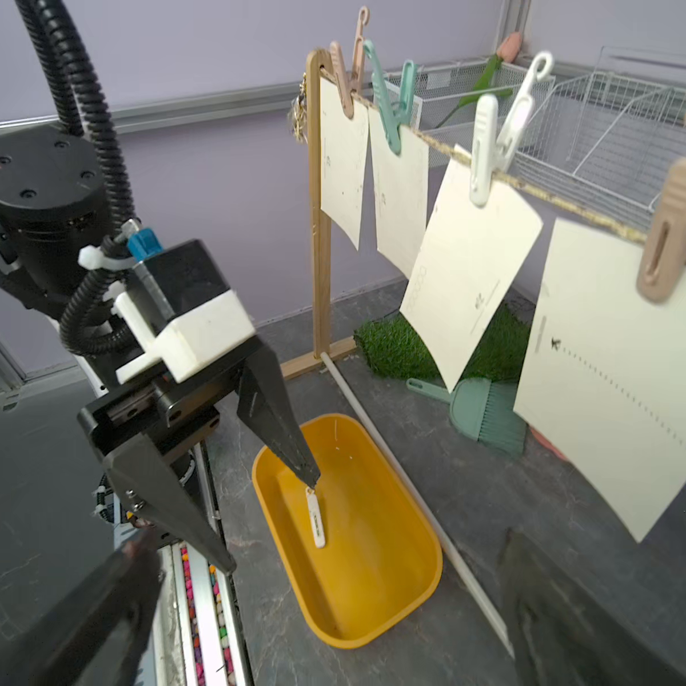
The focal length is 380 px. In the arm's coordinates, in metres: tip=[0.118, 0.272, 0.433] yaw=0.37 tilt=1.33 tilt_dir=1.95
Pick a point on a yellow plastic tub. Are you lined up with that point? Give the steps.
Yellow plastic tub: at (373, 570)
Spot straight below the gripper: below the image
Offset right in the image ≈ 0.040 m
Offset up in the image ≈ 0.145 m
Image right, in the arm's axes = (cos(yaw), sin(yaw)) = (cos(0.37), sin(0.37)) = (0.932, 0.362)
Image up, in the arm's axes = (-sin(yaw), cos(yaw)) = (-0.362, 0.932)
Move = offset right * image right + offset up * image up = 0.040 * (0.932, 0.362) + 0.145 * (-0.362, 0.932) = (-0.015, 0.150) m
New position = tip + move = (0.118, 0.272) + (-0.015, 0.150) = (0.103, 0.422) m
Length of the move = sqrt((-0.015)^2 + 0.150^2) = 0.151 m
Lined up (within 0.02 m)? 0.151 >= 0.02, so no
